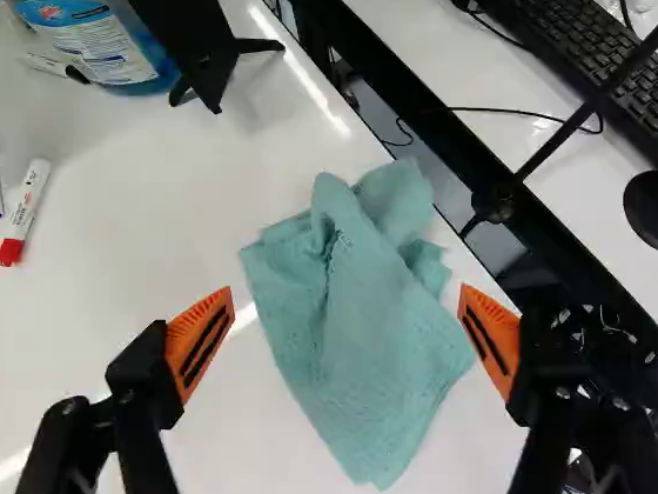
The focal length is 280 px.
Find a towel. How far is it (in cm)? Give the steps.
Pixel: (347, 281)
Edges: (321, 174), (409, 460)
Span in the image = √((409 - 321)² + (460 - 174)²) = 299 px
Real span ≈ 24.3 cm
Depth = focal length · real span / span in the image = 280 · 24.3 / 299 = 22.8 cm
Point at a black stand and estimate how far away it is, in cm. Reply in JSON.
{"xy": [176, 2], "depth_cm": 20.6}
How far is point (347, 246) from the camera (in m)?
0.216
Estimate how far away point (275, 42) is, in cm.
34.3
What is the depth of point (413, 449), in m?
0.222
